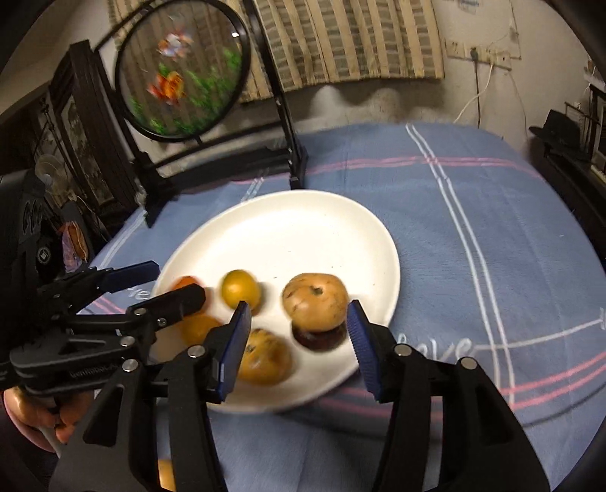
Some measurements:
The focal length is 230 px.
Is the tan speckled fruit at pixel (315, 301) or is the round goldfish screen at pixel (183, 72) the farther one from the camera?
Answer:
I'd go with the round goldfish screen.
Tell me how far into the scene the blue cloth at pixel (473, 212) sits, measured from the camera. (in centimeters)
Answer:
I'd estimate 21.6 centimeters.
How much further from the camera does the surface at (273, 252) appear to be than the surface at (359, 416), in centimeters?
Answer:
Around 13.9 centimeters deeper.
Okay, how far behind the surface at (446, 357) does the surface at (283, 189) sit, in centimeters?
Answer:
The gap is 24.4 centimeters.
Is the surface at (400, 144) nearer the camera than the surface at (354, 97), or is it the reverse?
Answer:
The surface at (400, 144) is closer to the camera.
